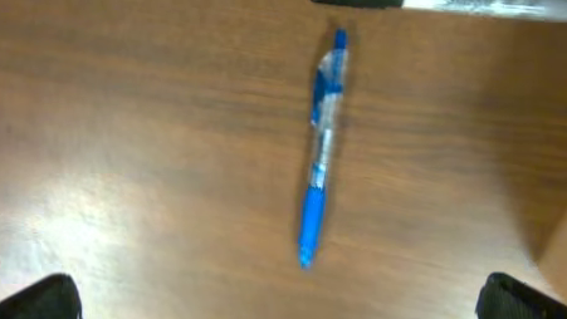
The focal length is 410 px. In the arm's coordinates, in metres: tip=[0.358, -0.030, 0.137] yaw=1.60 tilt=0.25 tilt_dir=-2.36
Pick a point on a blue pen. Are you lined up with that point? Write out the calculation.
Blue pen: pixel (318, 173)
Spot straight below the gripper: (325, 140)
Offset right in the picture ≈ -0.003 m
Offset up in the picture ≈ -0.020 m
Picture right, in the arm's axes = (cos(yaw), sin(yaw)) = (cos(1.60), sin(1.60)) = (-0.029, 1.000)
Picture up, in the arm's axes = (-sin(yaw), cos(yaw)) = (-1.000, -0.029)
Move = offset right × picture right + offset up × picture up = -0.003 × (-0.029, 1.000) + (-0.020) × (-1.000, -0.029) = (0.020, -0.002) m
New position = tip + move = (0.358, -0.030) + (0.020, -0.002) = (0.378, -0.032) m
Length of the move = √(0.020² + (-0.002)²) = 0.02010 m
Lined up (within 0.02 m)? 0.02010 ≥ 0.02, so no
